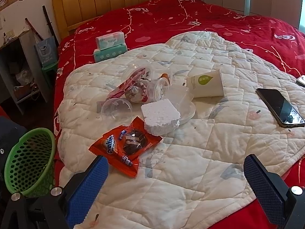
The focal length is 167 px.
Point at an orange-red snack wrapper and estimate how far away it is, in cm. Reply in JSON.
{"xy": [125, 143], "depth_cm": 25.8}
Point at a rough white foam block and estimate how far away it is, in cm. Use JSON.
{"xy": [160, 116], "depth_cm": 29.0}
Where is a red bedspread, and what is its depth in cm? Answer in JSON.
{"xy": [202, 17], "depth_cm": 131.5}
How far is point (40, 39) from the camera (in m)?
1.330
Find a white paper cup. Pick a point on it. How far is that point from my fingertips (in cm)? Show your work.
Where the fingertips would meet: pixel (176, 155), depth ≈ 12.9 cm
White paper cup: pixel (206, 84), depth ≈ 37.3 cm
Forward = object depth - fingertip depth = 37.3 - 12.9 = 24.4 cm
Right of the fingertips ≈ 7.2 cm
Down from the fingertips ≈ -9.5 cm
Distance = sqrt(forward^2 + right^2 + down^2) = sqrt(24.4^2 + 7.2^2 + (-9.5)^2) = 27.2 cm
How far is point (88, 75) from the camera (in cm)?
53.2
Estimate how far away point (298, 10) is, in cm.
115.1
